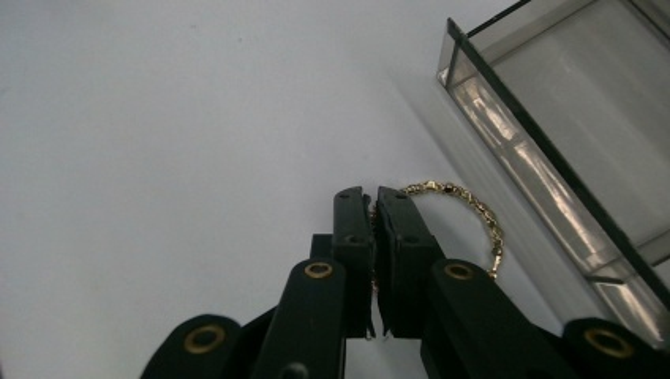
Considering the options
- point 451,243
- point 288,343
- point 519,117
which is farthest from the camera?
point 451,243

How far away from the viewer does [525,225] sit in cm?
10.5

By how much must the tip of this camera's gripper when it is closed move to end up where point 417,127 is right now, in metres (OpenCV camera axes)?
(0.020, -0.030, 0.004)

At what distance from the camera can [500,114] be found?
11.3 centimetres

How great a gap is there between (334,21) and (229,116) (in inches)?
2.11

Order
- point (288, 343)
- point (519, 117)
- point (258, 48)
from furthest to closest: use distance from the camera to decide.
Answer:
1. point (258, 48)
2. point (519, 117)
3. point (288, 343)

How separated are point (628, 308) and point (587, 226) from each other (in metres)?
0.024

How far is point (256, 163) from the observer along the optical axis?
0.123 metres

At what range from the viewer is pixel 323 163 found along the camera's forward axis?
0.119 meters

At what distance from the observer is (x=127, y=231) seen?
0.125 metres

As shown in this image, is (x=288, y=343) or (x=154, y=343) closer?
(x=288, y=343)

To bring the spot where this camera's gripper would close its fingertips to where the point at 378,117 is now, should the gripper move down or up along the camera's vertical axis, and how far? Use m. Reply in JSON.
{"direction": "up", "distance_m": 0.034}

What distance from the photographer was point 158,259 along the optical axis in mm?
121

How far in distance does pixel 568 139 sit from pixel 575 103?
13 millimetres

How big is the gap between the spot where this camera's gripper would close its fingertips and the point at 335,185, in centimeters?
1.4

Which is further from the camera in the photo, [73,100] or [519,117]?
[73,100]

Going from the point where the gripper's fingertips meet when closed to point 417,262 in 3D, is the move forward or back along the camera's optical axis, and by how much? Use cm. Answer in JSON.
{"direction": "back", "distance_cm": 4.1}

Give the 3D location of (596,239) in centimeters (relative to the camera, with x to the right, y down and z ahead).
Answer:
(7.8, 1.4, 10.1)

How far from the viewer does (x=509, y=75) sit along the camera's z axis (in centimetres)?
11.5

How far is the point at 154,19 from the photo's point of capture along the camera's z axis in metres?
0.144

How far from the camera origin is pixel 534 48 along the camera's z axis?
0.116m

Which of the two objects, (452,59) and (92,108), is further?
(92,108)

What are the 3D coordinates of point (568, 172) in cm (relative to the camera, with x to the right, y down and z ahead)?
(5.5, -0.4, 8.0)

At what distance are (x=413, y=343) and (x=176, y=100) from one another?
0.122 metres

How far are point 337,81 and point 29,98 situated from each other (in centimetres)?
13.2

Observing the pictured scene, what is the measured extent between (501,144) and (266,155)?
80 millimetres

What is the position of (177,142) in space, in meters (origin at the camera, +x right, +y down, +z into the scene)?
(-0.059, -0.018, 0.129)
